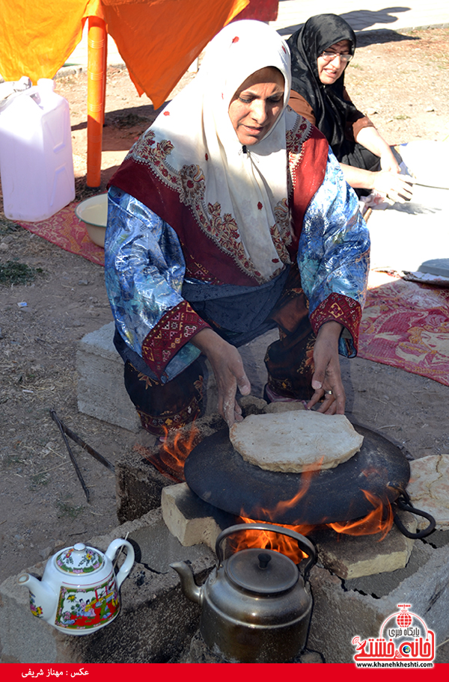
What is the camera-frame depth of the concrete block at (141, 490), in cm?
211.9
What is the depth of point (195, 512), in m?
1.846
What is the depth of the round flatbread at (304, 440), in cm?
185.7
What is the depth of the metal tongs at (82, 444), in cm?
266.5
